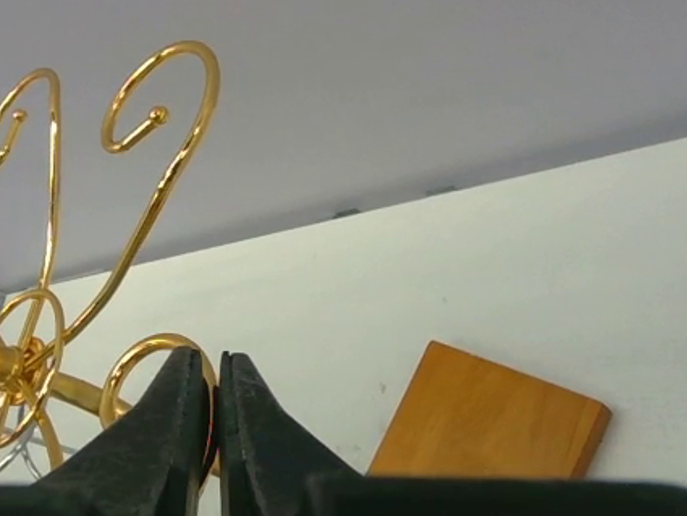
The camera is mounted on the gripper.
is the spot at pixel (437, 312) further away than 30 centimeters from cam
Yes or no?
yes
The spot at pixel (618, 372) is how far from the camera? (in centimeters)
about 44.3 centimeters
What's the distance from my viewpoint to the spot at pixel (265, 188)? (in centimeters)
about 62.5 centimeters
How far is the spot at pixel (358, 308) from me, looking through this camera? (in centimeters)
about 57.3 centimeters
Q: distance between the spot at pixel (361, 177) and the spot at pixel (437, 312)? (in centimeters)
about 13.6 centimeters
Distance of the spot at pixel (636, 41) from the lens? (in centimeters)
about 43.8 centimeters
